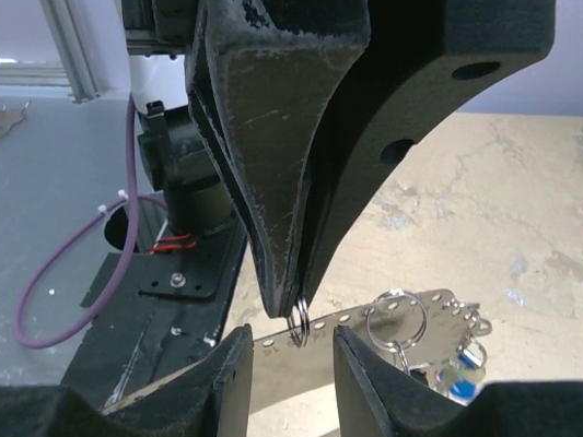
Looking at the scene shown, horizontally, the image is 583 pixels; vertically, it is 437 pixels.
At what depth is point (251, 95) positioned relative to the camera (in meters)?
0.077

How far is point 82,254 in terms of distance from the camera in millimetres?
466

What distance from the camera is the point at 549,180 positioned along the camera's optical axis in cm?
52.9

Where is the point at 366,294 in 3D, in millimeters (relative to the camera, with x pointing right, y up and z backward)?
(67, -68, -422)

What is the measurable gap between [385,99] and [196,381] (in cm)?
6.2

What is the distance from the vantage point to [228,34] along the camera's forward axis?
62 mm

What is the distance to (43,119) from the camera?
2.200 ft

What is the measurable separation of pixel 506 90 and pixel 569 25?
104 mm

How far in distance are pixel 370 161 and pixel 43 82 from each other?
814mm

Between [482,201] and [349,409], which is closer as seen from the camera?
[349,409]

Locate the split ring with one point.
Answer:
(299, 321)

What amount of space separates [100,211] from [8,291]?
4.62 inches

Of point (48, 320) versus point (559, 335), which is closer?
point (559, 335)

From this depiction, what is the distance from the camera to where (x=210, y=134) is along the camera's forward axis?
0.149 meters

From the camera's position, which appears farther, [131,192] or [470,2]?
[131,192]

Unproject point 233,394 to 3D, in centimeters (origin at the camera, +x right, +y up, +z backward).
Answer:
(-1.1, -3.5, -9.3)

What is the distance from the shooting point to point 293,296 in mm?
152

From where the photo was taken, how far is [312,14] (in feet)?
0.208
